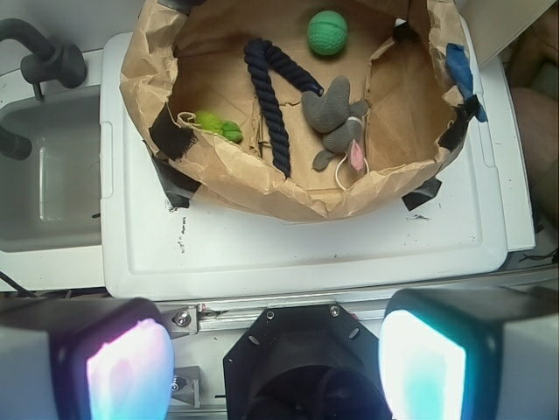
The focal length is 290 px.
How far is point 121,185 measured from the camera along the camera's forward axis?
0.956ft

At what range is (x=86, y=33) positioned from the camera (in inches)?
11.75

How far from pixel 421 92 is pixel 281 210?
0.22 meters

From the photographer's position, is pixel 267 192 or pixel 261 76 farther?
pixel 261 76

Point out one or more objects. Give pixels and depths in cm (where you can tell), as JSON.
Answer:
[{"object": "paper nest", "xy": [263, 188], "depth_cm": 16.6}, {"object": "green animal", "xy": [220, 127]}, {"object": "rope", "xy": [270, 101]}]

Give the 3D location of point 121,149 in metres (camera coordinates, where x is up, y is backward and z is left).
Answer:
(0.068, -0.296, 0.151)

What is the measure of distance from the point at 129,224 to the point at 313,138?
20.4 centimetres

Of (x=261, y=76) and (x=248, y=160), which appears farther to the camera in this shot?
(x=261, y=76)

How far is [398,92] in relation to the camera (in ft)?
0.94

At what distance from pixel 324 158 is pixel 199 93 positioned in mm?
146

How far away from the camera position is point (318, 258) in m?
0.28

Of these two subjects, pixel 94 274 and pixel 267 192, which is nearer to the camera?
pixel 267 192

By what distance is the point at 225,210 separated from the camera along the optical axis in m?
0.28

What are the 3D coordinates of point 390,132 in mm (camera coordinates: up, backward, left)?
(81, -283, -124)

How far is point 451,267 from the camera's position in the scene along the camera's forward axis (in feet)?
0.88

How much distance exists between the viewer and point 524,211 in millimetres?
271

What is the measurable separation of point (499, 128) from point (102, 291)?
1.481 ft

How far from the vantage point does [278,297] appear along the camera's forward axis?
0.903 ft
